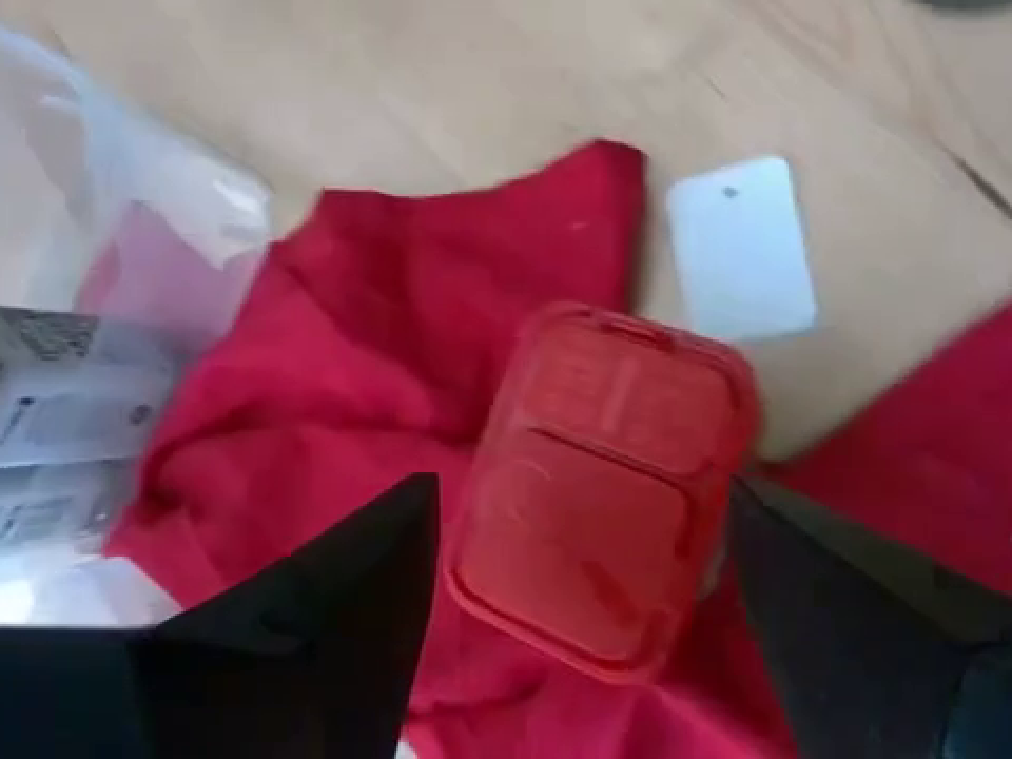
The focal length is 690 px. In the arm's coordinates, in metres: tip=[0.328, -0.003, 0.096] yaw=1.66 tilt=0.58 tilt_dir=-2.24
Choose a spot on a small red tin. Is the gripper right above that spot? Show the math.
Small red tin: at (599, 485)
Where the gripper would land: (588, 496)
Gap right in the image: about 0.002 m
Gap up in the image: about 0.002 m
Image right, in the arm's axes = (cos(yaw), sin(yaw)) = (cos(1.66), sin(1.66)) = (-0.089, 0.996)
Image up, in the arm's axes = (-sin(yaw), cos(yaw)) = (-0.996, -0.089)
Move = gap right * image right + gap up * image up = 0.002 * (-0.089, 0.996) + 0.002 * (-0.996, -0.089) = (-0.002, 0.002) m
Target = tip + move = (0.328, -0.003) + (-0.002, 0.002) = (0.326, -0.001) m
Distance to move = sqrt((-0.002)^2 + 0.002^2) = 0.003 m
Lined up (within 0.02 m)? 0.003 < 0.02, so yes
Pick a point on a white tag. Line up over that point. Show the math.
White tag: at (743, 249)
Where the gripper would land: (588, 496)
Gap right in the image: about 0.017 m
Gap up in the image: about 0.061 m
Image right, in the arm's axes = (cos(yaw), sin(yaw)) = (cos(1.66), sin(1.66)) = (-0.089, 0.996)
Image up, in the arm's axes = (-sin(yaw), cos(yaw)) = (-0.996, -0.089)
Move = gap right * image right + gap up * image up = 0.017 * (-0.089, 0.996) + 0.061 * (-0.996, -0.089) = (-0.062, 0.012) m
Target = tip + move = (0.328, -0.003) + (-0.062, 0.012) = (0.266, 0.009) m
Distance to move = sqrt((-0.062)^2 + 0.012^2) = 0.063 m
Lined up before moving (within 0.02 m)? 0.063 >= 0.02, so no
